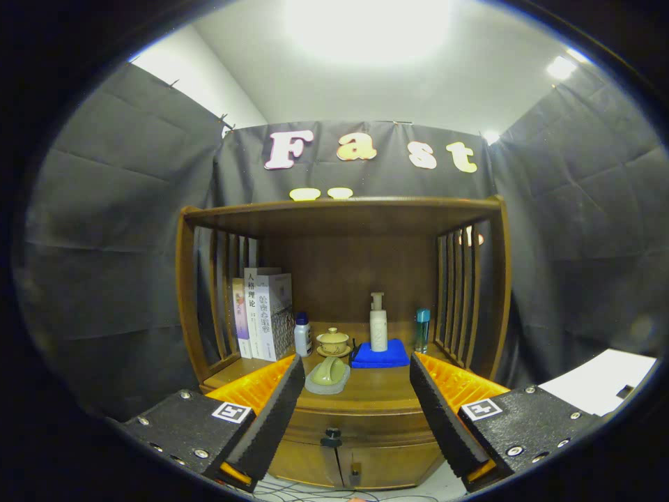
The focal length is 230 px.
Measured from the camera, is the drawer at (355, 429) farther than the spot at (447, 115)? no
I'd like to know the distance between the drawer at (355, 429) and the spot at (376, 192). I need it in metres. 1.156m
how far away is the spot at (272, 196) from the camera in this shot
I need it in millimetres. 1192mm
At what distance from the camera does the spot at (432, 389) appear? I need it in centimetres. 8.6cm
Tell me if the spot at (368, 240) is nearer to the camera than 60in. yes
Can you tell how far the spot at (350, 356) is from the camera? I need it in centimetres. 51.3cm
